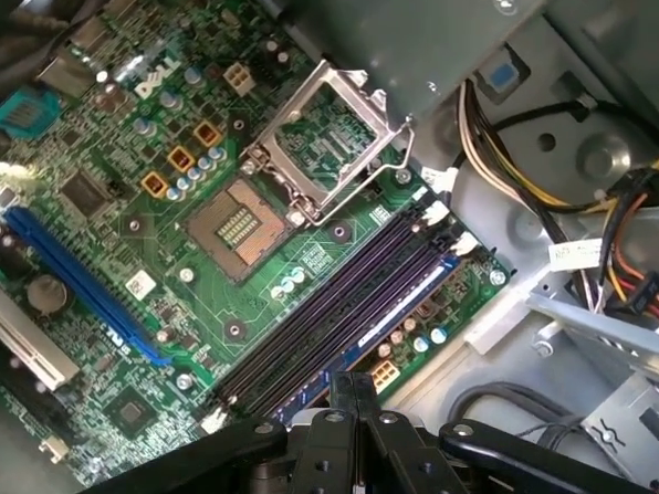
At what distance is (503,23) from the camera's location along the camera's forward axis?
4.02 inches

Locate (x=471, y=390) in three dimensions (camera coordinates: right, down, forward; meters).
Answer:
(0.078, 0.079, 0.240)

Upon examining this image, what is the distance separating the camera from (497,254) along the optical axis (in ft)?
0.780

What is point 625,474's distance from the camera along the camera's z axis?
0.189 m

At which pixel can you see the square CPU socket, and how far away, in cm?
[238,230], 22.4 cm

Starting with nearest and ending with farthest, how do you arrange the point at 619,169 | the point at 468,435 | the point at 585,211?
the point at 468,435 < the point at 585,211 < the point at 619,169

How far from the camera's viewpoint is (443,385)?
0.246 metres

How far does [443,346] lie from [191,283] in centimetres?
14.0

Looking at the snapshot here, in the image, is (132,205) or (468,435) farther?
(132,205)

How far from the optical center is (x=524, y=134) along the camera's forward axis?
0.769 ft

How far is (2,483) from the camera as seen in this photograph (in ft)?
0.663

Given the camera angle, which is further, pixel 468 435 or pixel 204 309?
pixel 204 309

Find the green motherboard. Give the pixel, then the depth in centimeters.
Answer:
(189, 147), 22.2 centimeters

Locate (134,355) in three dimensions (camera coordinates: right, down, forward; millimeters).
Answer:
(-103, 57, 227)

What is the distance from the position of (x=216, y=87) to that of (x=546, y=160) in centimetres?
17.8

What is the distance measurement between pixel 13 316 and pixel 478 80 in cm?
26.8

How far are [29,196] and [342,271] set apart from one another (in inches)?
6.55

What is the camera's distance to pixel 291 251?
226mm

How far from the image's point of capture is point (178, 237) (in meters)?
0.224
